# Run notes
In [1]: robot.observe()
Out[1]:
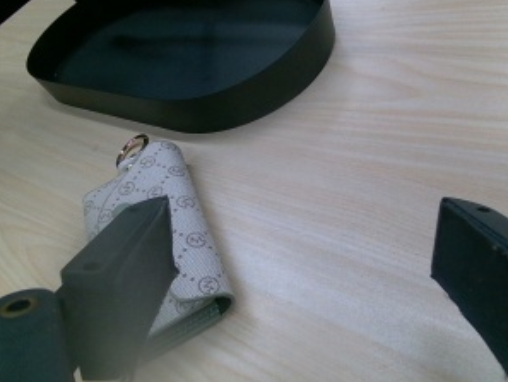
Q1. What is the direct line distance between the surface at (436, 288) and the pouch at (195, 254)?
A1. Around 9.8 centimeters, point to point.

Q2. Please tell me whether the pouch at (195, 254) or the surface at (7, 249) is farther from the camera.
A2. The surface at (7, 249) is further away.

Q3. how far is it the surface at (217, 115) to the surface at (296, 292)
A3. Just about 11.9 centimeters.

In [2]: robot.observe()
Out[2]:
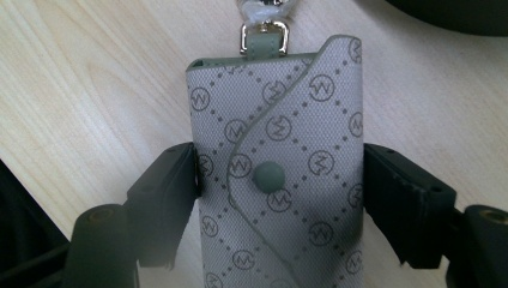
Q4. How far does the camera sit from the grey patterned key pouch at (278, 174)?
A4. Somewhere near 8.5 centimeters.

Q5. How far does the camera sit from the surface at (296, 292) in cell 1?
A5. Looks like 16.1 centimeters.

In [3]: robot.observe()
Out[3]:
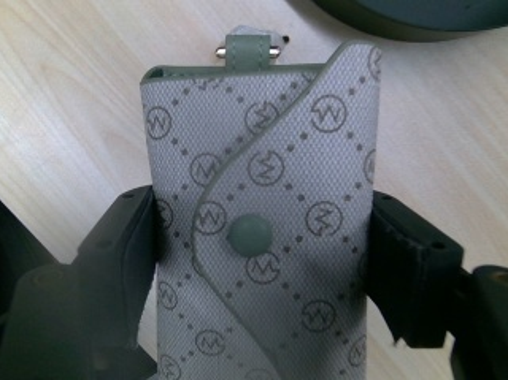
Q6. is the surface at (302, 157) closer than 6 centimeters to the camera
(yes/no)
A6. no

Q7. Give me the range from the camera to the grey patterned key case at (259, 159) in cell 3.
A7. Roughly 7.7 centimeters.

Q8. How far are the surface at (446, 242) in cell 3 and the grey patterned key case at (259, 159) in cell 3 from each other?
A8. About 4.1 centimeters.

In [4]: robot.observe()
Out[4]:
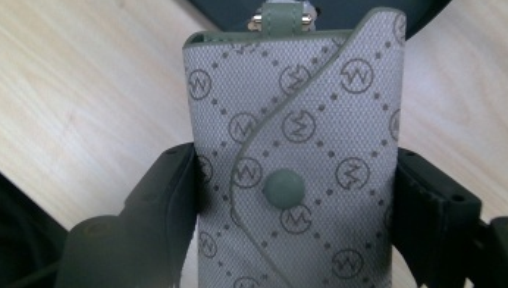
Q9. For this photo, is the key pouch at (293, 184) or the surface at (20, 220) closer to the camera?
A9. The key pouch at (293, 184) is closest.

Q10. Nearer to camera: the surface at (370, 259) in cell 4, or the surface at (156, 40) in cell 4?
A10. The surface at (370, 259) in cell 4.

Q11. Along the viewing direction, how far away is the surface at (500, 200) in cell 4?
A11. Approximately 19.2 centimeters.

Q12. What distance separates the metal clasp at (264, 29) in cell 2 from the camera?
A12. I'd say 9.7 centimeters.

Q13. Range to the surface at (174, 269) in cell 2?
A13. Somewhere near 12.8 centimeters.

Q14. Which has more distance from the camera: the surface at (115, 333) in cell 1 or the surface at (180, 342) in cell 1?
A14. It's the surface at (180, 342) in cell 1.

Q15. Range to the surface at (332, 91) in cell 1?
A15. It's about 22.3 centimeters away.

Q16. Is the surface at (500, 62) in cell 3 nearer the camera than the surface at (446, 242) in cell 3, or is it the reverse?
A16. The surface at (446, 242) in cell 3 is nearer.

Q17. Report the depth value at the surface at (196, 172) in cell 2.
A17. Around 8.8 centimeters.

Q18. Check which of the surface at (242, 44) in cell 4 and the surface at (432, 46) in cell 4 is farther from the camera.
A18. Farther: the surface at (432, 46) in cell 4

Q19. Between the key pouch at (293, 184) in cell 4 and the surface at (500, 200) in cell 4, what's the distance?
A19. Straight line: 18.3 centimeters.

